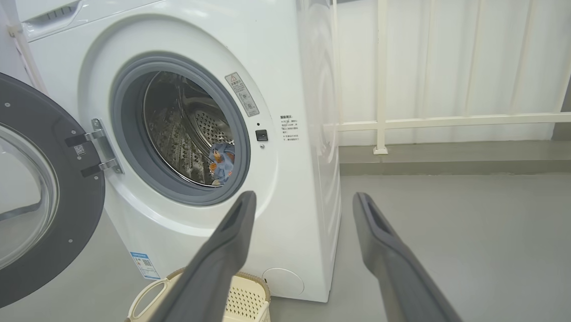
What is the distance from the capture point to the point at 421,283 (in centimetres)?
6.3

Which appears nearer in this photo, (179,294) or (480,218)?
(179,294)

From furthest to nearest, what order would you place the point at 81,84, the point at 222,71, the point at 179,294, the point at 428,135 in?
the point at 428,135, the point at 81,84, the point at 222,71, the point at 179,294

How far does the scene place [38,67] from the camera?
1.820 feet

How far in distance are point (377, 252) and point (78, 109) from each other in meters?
0.709

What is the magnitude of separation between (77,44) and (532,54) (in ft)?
5.421

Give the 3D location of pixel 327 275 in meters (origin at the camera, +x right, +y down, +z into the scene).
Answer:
(0.103, 0.285, 0.590)

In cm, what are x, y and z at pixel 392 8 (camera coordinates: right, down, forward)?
(50.5, -71.9, 117.1)

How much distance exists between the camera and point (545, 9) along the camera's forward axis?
980mm

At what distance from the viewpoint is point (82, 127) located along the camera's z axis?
1.904 ft

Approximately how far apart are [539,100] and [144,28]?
1.608m

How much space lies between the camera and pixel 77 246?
21.94 inches

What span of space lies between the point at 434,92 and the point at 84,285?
67.09 inches

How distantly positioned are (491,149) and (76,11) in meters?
1.589

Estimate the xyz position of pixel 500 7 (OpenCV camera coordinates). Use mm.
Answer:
(943, -675, 1037)

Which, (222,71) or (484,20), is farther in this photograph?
(484,20)

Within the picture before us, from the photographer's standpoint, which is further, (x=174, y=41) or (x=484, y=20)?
(x=484, y=20)

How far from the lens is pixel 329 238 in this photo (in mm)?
608

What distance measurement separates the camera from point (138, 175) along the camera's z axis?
0.619 meters

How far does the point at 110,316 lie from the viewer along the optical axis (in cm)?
68.4

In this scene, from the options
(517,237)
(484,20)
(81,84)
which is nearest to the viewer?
(81,84)

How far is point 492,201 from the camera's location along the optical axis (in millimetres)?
905

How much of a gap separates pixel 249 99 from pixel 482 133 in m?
1.377
